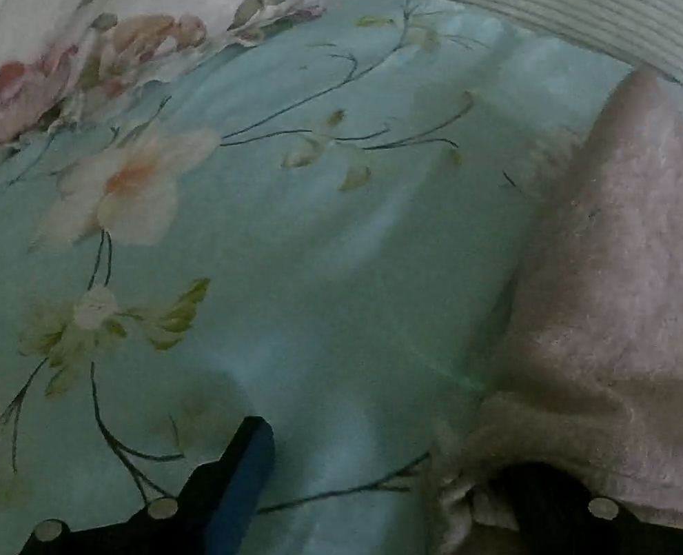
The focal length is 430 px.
Give me the range from the camera to the spot at column 340, row 279. 6.0 inches.
Find a pale blue floral bedsheet. Give the pixel, then the depth in inches. column 269, row 278, 6.1 inches
